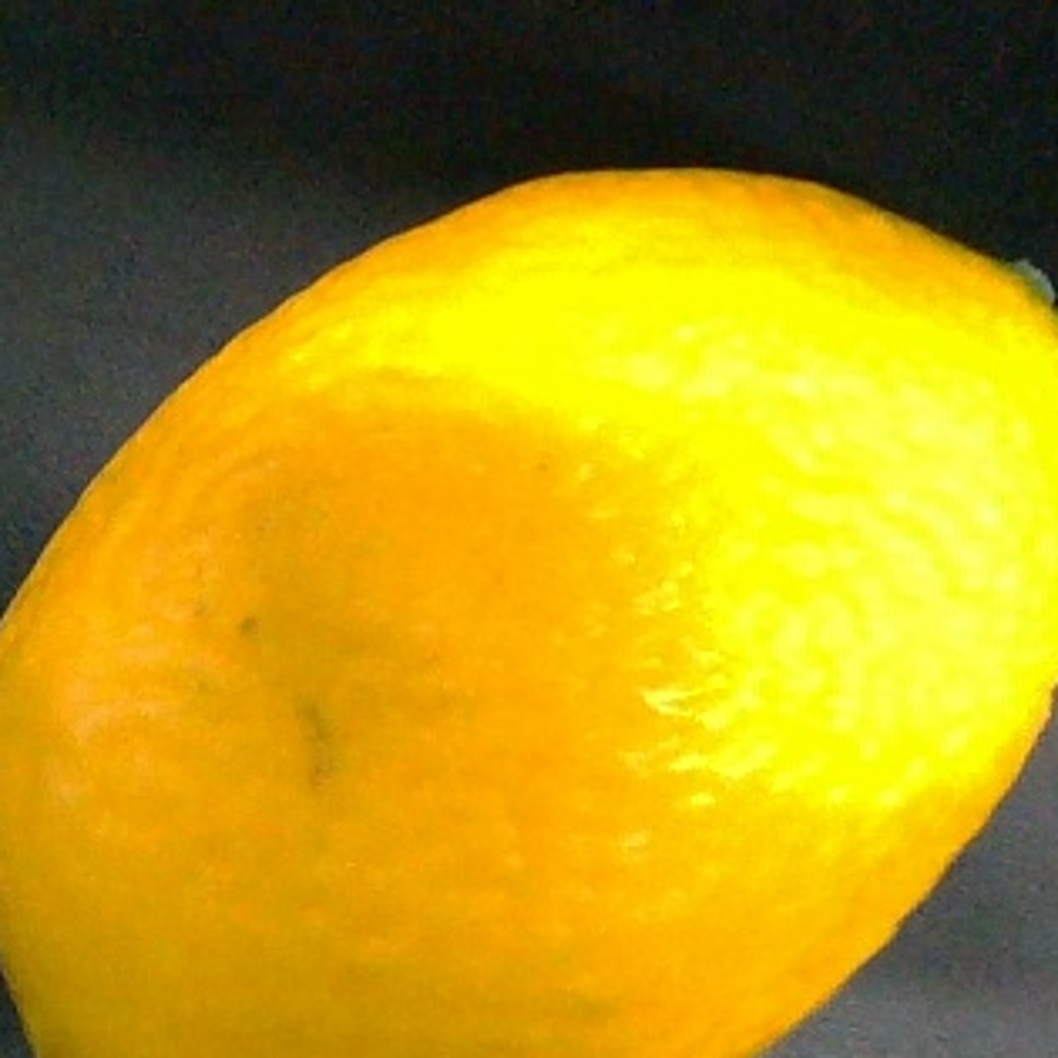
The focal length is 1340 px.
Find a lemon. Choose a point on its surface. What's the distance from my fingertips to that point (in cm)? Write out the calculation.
Where the fingertips would meet: at (528, 874), depth ~ 10.0 cm
Lemon: at (525, 696), depth ~ 7.1 cm
Forward = object depth - fingertip depth = 7.1 - 10.0 = -2.9 cm
Right of the fingertips ~ -0.2 cm
Down from the fingertips ~ -1.6 cm
Total distance = sqrt(forward**2 + right**2 + down**2) = sqrt((-2.9)**2 + (-0.2)**2 + (-1.6)**2) = 3.3 cm
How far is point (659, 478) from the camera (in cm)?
7.3
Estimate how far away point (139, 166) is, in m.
0.139
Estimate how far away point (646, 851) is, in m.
0.071
